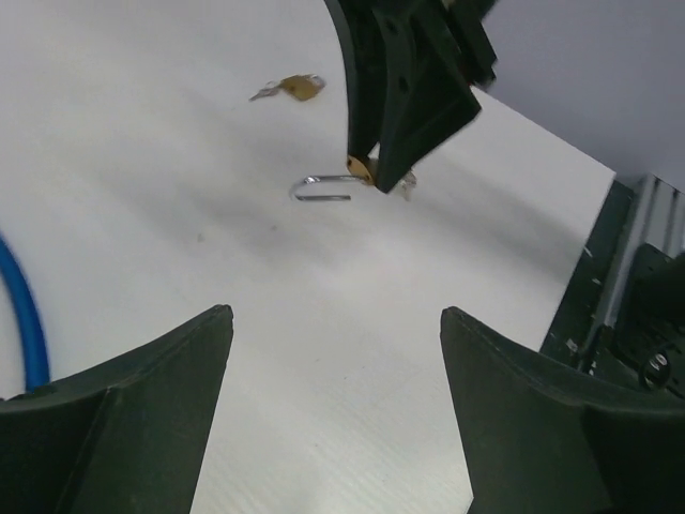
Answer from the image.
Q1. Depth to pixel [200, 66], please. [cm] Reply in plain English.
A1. Pixel [200, 66] lies at roughly 48.1 cm from the camera.

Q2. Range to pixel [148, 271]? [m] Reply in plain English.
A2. Along the camera's viewing axis, pixel [148, 271] is 0.296 m out.

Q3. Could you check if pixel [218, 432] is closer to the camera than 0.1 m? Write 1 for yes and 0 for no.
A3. 0

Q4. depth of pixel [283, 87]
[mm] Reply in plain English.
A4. Seen from the camera, pixel [283, 87] lies at a depth of 499 mm.

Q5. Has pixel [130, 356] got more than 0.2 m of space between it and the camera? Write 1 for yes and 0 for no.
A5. 0

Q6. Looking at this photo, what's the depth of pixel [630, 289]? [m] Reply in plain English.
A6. Seen from the camera, pixel [630, 289] lies at a depth of 0.426 m.

